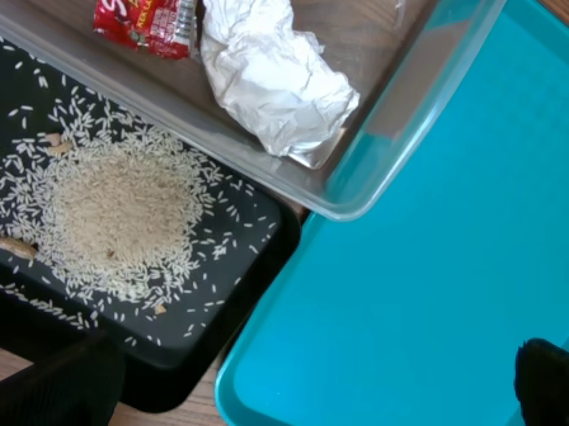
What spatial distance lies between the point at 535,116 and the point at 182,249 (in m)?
0.304

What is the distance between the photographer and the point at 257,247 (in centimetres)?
32.7

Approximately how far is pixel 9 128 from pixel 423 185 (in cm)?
30.0

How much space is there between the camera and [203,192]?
312 mm

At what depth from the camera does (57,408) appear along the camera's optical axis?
7.7 cm

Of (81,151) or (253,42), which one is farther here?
(81,151)

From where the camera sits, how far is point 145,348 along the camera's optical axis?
0.340 m

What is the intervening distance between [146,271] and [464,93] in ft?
0.925

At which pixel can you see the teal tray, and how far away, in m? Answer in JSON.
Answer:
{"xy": [498, 233], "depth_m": 0.343}

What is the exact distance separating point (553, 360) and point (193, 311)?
0.291 m

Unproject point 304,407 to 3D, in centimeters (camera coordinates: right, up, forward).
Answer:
(1.8, -17.4, 36.7)

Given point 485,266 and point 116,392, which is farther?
point 485,266

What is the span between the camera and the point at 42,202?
30.3 cm

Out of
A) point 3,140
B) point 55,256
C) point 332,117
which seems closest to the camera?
point 332,117

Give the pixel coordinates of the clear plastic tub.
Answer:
(389, 129)

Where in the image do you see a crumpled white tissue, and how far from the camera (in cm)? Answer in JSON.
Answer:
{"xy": [273, 74], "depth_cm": 25.0}

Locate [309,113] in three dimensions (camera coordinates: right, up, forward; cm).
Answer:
(1.6, 6.3, 26.2)

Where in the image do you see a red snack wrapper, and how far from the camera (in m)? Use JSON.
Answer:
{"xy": [145, 10], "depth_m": 0.265}

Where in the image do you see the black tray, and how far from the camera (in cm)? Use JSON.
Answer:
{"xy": [247, 254], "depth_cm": 32.7}

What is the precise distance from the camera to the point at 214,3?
0.787 feet

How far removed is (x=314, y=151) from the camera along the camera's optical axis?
0.300 meters

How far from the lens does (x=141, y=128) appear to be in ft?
0.972
